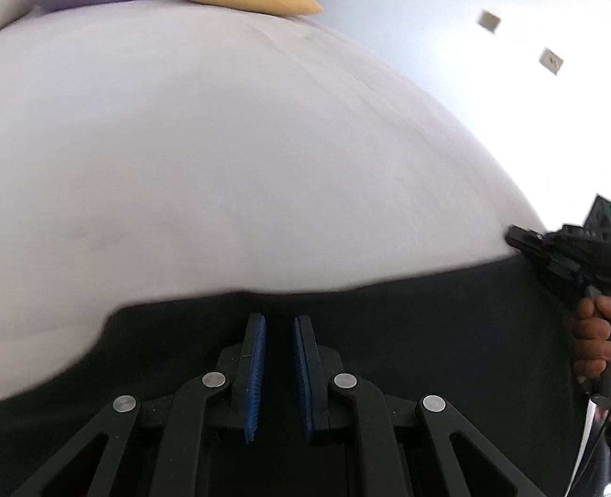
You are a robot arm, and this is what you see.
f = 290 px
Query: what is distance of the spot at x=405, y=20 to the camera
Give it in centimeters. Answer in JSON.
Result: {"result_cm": 114}
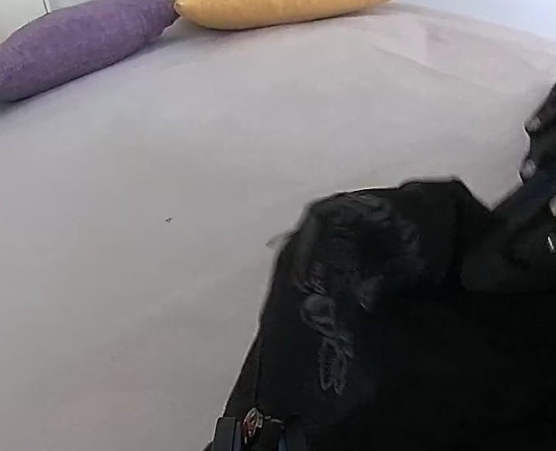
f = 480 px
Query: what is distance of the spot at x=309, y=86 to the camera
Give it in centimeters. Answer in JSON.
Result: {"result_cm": 58}
